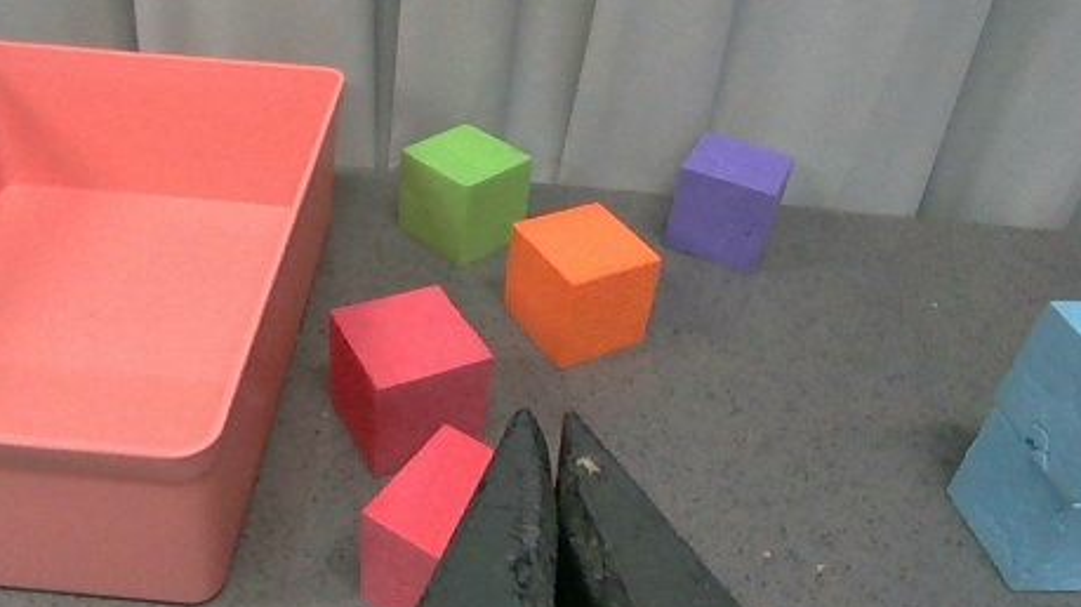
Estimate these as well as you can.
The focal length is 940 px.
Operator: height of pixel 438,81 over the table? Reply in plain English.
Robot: Its height is 7.7 centimetres.
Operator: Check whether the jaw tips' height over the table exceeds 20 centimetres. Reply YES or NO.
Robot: YES
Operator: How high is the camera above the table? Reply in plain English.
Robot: It's 34.3 centimetres up.
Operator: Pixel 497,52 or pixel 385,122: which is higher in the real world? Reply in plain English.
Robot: It's pixel 497,52.
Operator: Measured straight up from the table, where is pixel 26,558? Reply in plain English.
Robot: It's 3.0 centimetres up.
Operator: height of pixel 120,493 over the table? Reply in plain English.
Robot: It's 7.9 centimetres up.
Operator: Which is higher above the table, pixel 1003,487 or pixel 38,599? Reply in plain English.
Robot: Pixel 1003,487 is higher.
